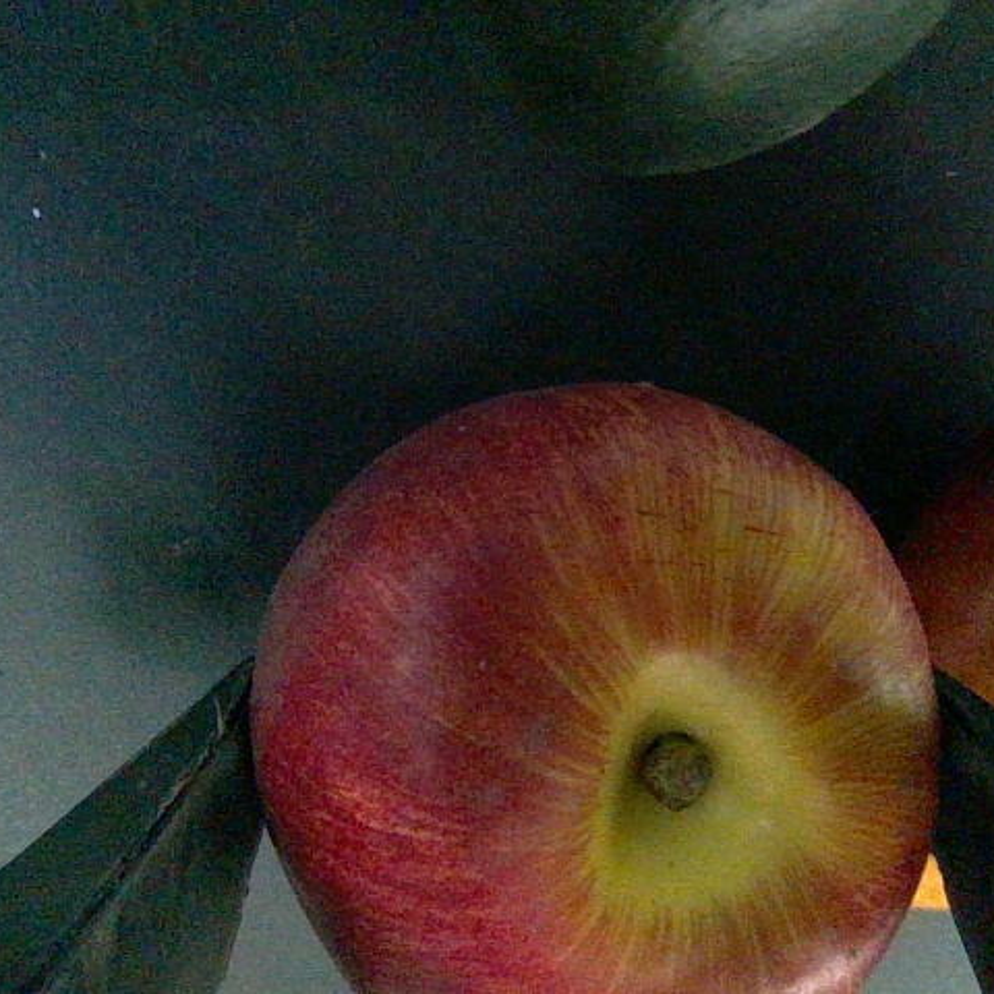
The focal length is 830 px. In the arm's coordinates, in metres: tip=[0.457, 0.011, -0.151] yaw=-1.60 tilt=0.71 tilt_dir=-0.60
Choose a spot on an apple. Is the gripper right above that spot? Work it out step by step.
Apple: pixel (595, 707)
Going straight down, the gripper lands at: (587, 691)
Gap right in the image ~ -0.012 m
Gap up in the image ~ 0.004 m
Image right, in the arm's axes = (cos(yaw), sin(yaw)) = (cos(-1.60), sin(-1.60)) = (-0.029, -1.000)
Image up, in the arm's axes = (-sin(yaw), cos(yaw)) = (1.000, -0.029)
Move = gap right * image right + gap up * image up = -0.012 * (-0.029, -1.000) + 0.004 * (1.000, -0.029) = (0.004, 0.012) m
New position = tip + move = (0.457, 0.011) + (0.004, 0.012) = (0.461, 0.023) m
Length of the move = sqrt(0.004**2 + 0.012**2) = 0.013 m
Lined up (within 0.02 m)? 0.013 < 0.02, so yes
